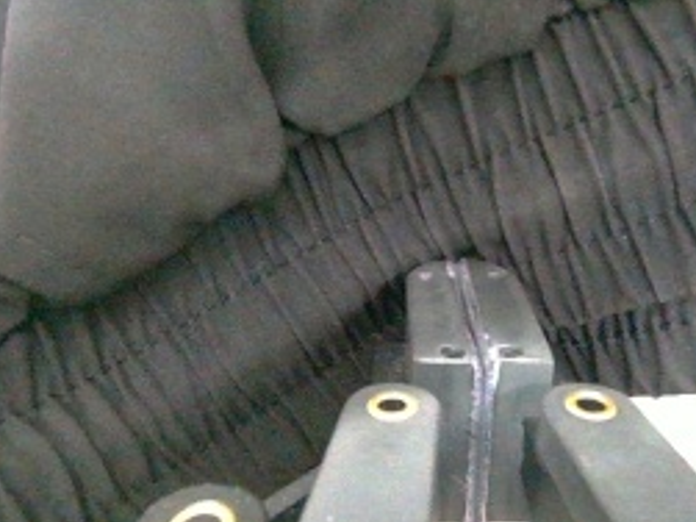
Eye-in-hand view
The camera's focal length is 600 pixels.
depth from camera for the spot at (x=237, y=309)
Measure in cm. around 10.4 centimetres
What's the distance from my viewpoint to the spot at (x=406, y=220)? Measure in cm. around 10.2 centimetres
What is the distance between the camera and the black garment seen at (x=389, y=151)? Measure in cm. around 10.2 centimetres
